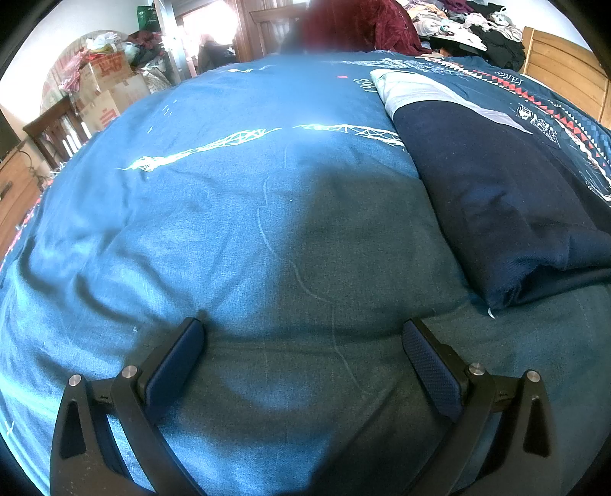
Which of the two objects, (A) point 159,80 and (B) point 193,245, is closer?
(B) point 193,245

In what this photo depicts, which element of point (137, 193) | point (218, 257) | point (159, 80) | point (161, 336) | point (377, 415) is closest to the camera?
point (377, 415)

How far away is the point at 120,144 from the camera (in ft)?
0.926

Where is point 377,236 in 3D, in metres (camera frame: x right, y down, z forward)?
(0.039, -0.009, 0.121)

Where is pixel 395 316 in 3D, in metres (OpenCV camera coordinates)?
(0.042, 0.029, 0.098)

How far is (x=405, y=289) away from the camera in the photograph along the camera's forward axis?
10.4 centimetres

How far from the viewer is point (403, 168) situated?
0.523 feet

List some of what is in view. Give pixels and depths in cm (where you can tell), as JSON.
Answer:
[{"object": "wooden headboard", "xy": [564, 72]}, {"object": "blue bed cover", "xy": [228, 213], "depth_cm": 13.8}, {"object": "wooden chair", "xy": [57, 129]}, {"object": "dark navy garment", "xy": [496, 190], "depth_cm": 9.9}]

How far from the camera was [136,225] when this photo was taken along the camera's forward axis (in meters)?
0.147

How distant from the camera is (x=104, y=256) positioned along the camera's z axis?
5.22 inches

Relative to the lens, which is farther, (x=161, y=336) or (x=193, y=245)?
(x=193, y=245)

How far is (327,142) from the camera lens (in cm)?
17.7

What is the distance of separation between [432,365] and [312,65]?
2.288ft

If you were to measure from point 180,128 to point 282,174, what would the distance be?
0.787 ft

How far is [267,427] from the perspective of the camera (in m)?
0.072

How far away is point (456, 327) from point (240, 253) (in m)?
0.116

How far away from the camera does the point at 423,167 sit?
0.148 m

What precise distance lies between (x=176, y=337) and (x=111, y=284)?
85mm
